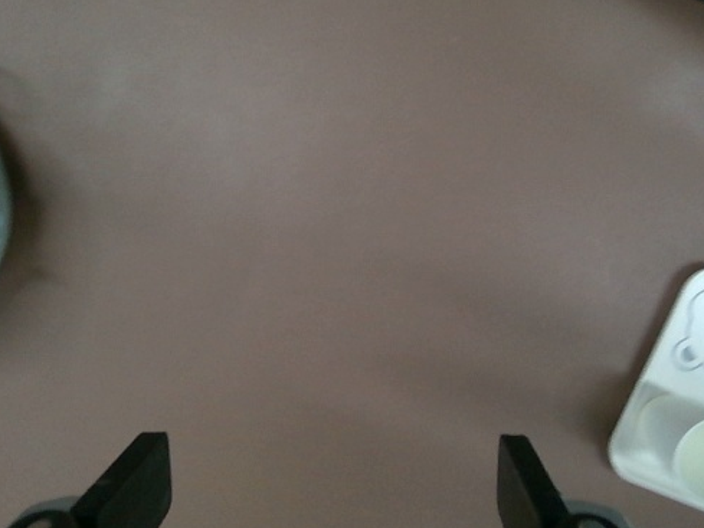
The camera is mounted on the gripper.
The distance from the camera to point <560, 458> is 53.6 cm.
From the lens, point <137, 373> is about 53.5 cm away.
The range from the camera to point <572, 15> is 49.1 cm.
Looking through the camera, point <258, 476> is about 54.4 cm away.
